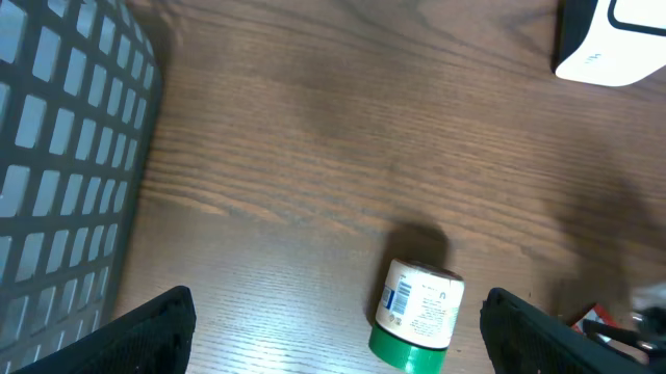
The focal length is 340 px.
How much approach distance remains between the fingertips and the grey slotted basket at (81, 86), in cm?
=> 13.9 centimeters forward.
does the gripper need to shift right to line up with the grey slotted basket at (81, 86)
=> no
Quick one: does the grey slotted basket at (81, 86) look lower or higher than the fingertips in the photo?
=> Higher.
